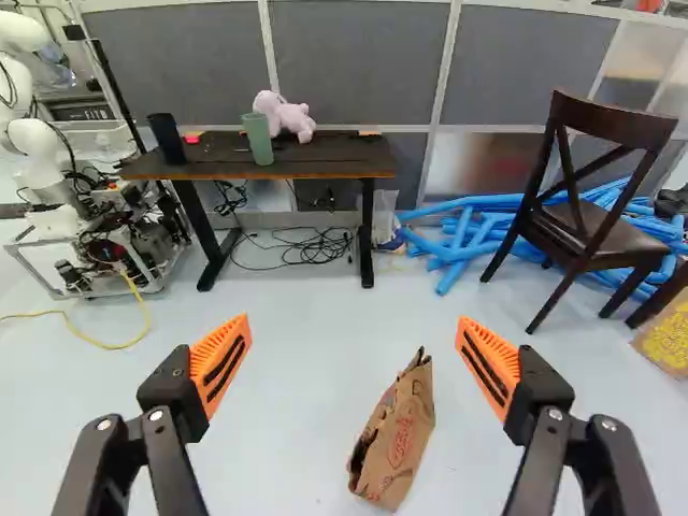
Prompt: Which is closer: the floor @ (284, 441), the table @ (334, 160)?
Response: Going with the floor.

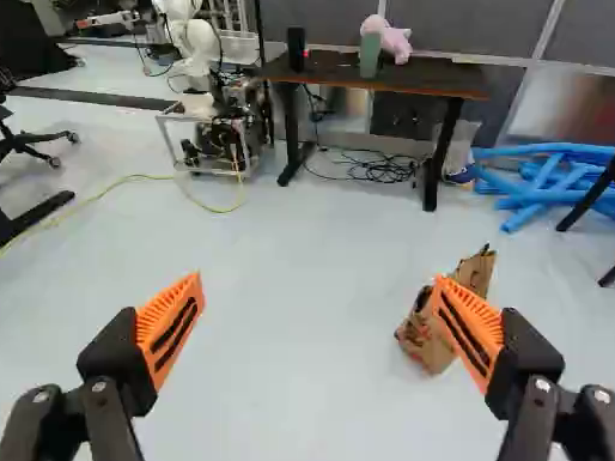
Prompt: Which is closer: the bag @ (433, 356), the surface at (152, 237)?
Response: Going with the bag @ (433, 356).

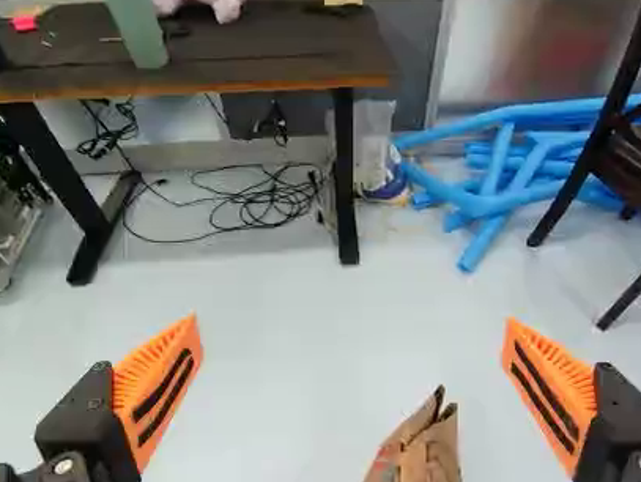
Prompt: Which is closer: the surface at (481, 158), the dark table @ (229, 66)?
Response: Going with the dark table @ (229, 66).

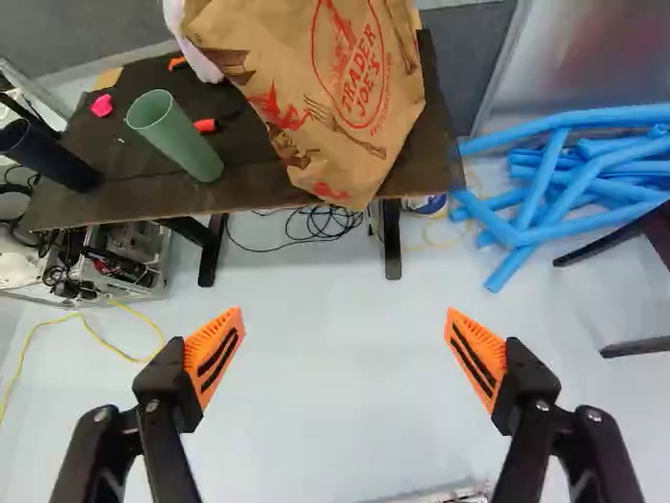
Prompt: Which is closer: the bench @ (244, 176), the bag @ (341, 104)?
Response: Going with the bag.

